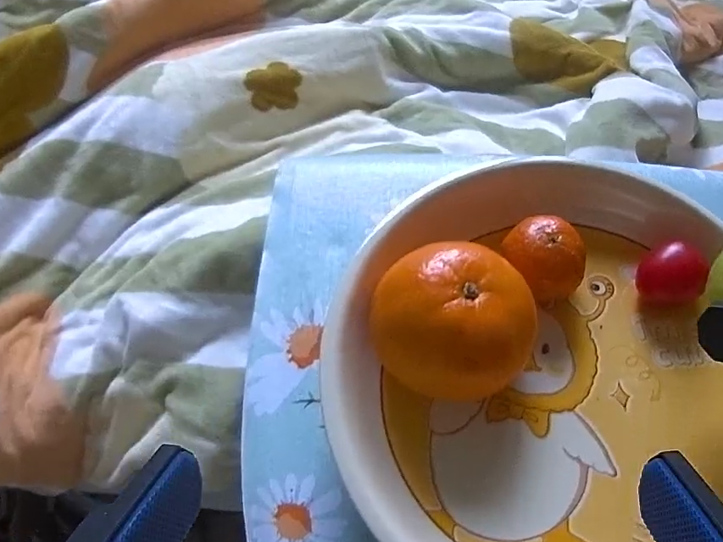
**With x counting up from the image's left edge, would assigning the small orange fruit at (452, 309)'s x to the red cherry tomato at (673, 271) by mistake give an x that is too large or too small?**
too small

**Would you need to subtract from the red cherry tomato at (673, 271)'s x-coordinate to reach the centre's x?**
yes

